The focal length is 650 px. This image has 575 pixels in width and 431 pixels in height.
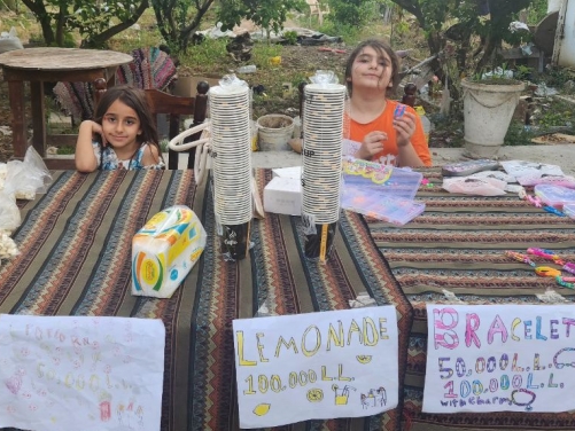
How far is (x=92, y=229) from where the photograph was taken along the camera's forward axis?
178 cm

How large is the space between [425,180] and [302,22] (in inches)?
448

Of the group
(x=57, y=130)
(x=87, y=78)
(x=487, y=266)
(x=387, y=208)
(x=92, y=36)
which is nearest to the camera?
(x=487, y=266)

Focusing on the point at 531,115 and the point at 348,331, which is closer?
the point at 348,331

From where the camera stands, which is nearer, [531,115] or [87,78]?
[87,78]

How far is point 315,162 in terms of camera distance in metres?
1.47

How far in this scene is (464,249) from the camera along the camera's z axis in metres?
1.74

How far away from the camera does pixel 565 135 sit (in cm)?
582

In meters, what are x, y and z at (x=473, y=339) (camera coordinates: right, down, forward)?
(0.40, 0.27, 1.43)

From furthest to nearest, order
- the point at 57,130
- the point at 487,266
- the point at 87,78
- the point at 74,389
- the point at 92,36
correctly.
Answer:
the point at 92,36
the point at 57,130
the point at 87,78
the point at 487,266
the point at 74,389

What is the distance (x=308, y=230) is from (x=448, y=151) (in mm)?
3913

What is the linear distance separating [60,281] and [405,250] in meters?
0.87

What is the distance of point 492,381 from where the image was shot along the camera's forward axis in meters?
1.46

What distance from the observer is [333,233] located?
1.60 metres

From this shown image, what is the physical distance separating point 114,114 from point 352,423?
1.52m

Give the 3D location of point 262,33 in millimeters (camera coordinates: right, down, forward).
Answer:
(-404, -2879, 10235)

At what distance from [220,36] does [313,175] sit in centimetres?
866

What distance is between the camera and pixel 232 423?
141 centimetres

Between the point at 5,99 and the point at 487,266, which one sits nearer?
the point at 487,266

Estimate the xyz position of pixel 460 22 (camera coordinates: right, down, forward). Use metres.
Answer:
(1.59, -1.78, 6.11)

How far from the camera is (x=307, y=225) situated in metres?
1.58

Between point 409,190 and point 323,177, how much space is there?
0.72 metres

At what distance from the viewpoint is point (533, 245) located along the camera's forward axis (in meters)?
1.77
